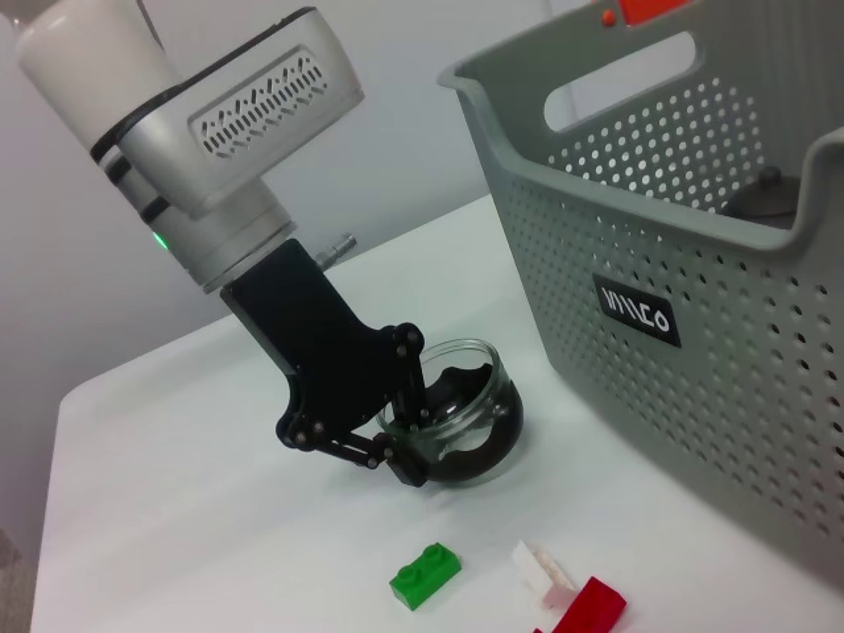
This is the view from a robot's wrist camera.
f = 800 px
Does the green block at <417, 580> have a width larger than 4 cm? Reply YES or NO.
NO.

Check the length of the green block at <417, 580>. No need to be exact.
3 cm.

